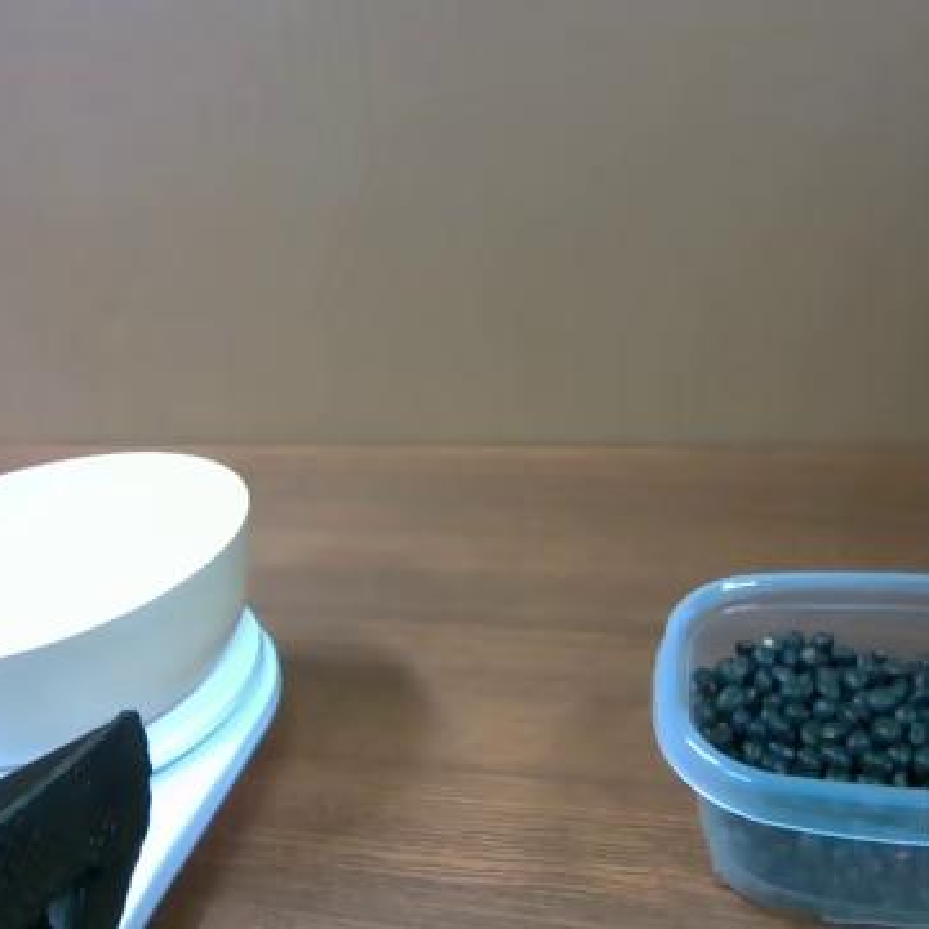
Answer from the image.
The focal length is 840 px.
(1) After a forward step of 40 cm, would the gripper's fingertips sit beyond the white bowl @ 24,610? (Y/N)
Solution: Y
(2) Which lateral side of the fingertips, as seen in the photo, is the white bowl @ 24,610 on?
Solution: left
